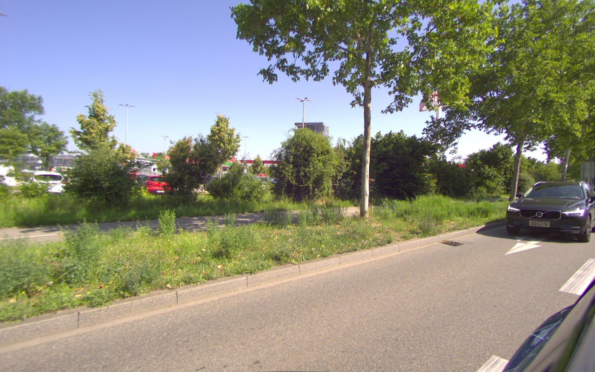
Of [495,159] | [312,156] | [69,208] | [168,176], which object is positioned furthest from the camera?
[495,159]

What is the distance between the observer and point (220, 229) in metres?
8.07

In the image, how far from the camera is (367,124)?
9350 millimetres

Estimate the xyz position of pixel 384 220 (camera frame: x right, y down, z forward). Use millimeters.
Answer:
(2856, 1140, 9625)

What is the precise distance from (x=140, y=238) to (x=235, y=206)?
23.1 ft

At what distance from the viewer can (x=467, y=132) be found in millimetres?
20505

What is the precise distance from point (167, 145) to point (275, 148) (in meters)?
6.09

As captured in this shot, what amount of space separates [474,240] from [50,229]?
11.6 m

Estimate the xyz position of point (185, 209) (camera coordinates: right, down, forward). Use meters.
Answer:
(-4.26, 1.02, 12.11)

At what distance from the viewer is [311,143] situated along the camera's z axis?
1570 cm

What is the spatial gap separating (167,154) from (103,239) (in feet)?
26.1

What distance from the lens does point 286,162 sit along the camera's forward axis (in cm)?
1709

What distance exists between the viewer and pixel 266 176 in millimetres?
14874

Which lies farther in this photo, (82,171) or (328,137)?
(328,137)

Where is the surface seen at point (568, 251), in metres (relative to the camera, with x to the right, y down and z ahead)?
(6.28, 1.51, 7.03)

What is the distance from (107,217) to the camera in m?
10.4

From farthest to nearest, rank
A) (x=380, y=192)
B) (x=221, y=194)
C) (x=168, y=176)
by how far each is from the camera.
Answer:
(x=380, y=192), (x=221, y=194), (x=168, y=176)

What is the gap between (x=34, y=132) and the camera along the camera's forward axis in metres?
42.8

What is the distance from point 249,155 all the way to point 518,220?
11.2 m

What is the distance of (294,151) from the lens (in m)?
16.9

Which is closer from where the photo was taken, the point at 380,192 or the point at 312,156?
the point at 312,156

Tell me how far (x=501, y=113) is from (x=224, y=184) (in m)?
15.6

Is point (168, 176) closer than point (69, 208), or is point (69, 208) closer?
point (69, 208)
